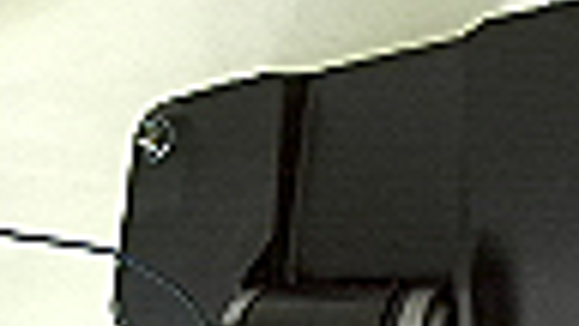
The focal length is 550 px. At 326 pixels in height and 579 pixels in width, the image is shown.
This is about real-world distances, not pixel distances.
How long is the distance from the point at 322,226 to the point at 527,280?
0.689 ft

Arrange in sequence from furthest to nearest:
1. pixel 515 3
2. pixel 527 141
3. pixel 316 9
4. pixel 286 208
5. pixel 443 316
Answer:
pixel 316 9
pixel 515 3
pixel 286 208
pixel 527 141
pixel 443 316

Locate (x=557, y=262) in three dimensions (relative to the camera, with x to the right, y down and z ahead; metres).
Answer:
(0.198, 0.074, 0.394)

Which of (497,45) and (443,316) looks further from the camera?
(497,45)

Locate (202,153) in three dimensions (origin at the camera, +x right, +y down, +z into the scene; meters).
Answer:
(-0.099, -0.010, 0.625)

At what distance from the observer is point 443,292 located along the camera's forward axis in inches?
15.22

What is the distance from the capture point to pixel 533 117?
427 mm

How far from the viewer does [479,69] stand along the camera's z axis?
45.8 cm

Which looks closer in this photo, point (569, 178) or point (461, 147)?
point (569, 178)

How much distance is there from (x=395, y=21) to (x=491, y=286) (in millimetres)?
521

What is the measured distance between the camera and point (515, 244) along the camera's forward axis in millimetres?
408

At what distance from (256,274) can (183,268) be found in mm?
105

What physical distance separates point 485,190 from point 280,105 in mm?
241

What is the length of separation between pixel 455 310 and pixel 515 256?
68 millimetres

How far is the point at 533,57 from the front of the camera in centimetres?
43.9

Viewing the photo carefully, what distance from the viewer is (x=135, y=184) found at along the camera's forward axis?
2.201 feet

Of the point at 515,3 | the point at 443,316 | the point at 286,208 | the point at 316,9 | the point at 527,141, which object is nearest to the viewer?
the point at 443,316

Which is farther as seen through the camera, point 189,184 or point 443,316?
point 189,184

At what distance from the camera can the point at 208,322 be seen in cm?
55.4

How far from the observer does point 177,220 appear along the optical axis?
0.620 m

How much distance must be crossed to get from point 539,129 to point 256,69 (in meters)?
0.590

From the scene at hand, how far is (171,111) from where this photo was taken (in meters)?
0.666

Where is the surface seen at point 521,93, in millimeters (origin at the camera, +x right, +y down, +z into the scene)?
(188, -56, 436)
